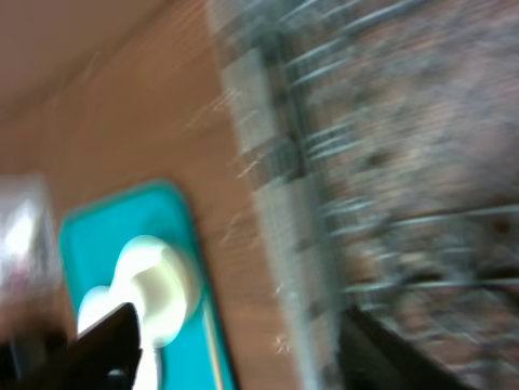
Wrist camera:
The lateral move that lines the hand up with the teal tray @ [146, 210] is 0.127 meters to the left.
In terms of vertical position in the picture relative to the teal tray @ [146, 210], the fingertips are further down.
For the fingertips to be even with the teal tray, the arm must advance 0.353 meters.
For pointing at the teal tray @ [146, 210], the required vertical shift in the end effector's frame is down.
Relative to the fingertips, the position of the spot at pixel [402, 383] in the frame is lower.
